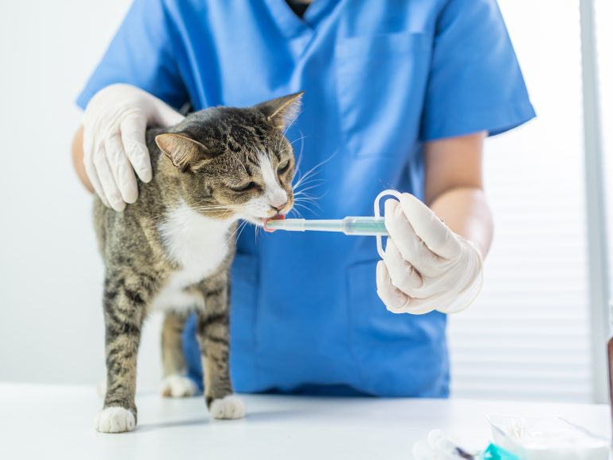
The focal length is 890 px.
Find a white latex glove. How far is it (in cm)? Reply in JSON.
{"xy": [120, 140], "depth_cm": 89.8}
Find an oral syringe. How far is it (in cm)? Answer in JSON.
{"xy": [332, 224], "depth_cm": 75.3}
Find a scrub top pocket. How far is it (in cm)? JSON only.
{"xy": [381, 91], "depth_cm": 98.1}
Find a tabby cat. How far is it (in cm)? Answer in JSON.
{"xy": [189, 247], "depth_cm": 88.0}
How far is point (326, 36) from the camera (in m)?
0.981
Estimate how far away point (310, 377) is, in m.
0.994
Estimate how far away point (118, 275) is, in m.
0.874
